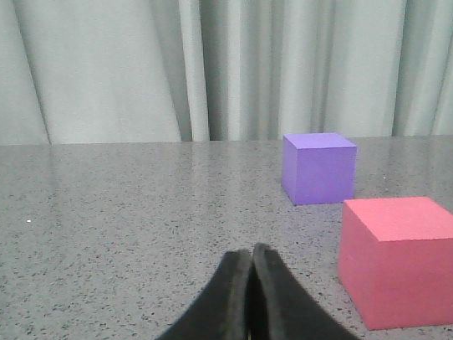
side offset the pink-red cube at (408, 257)	91 millimeters right.
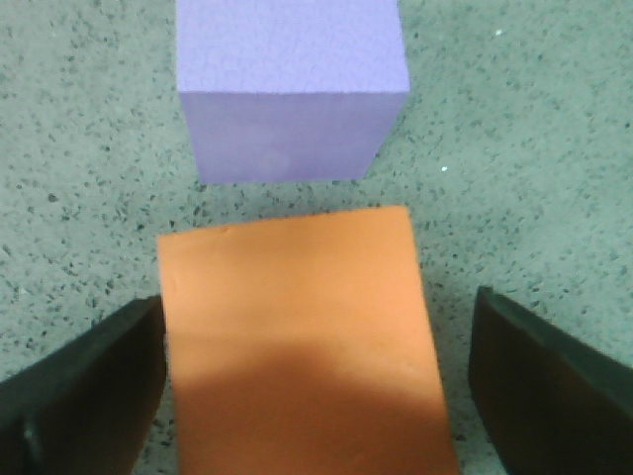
side offset the purple cube	5 millimeters left.
